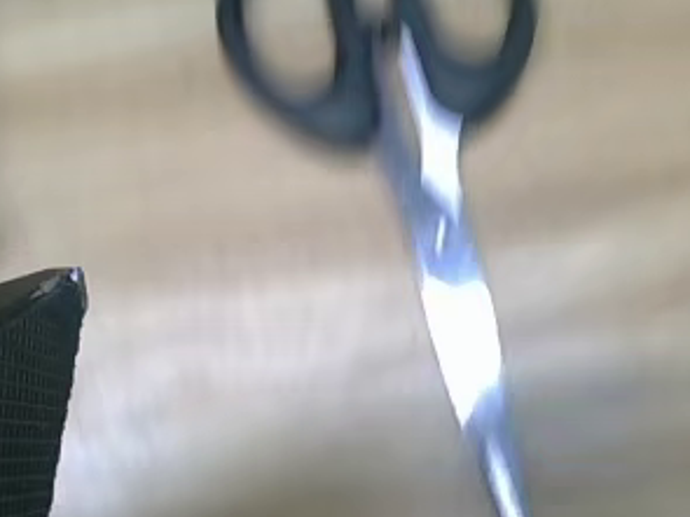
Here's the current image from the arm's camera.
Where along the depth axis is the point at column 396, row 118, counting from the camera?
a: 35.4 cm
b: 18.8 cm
b: 18.8 cm

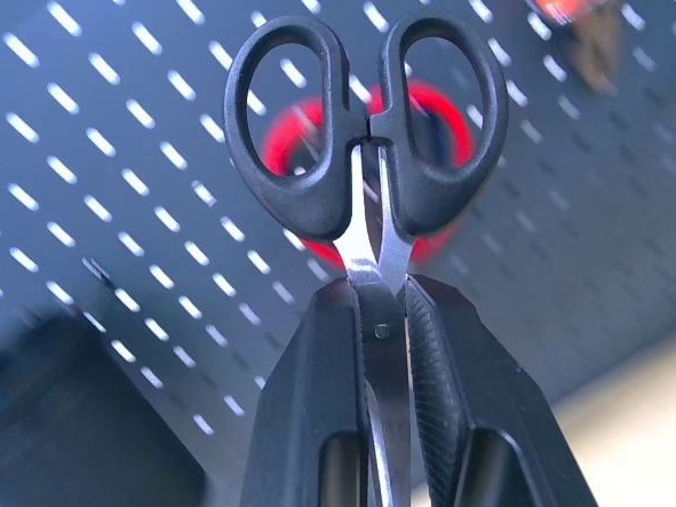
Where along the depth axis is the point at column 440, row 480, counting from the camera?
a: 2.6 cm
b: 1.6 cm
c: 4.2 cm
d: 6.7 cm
d: 6.7 cm

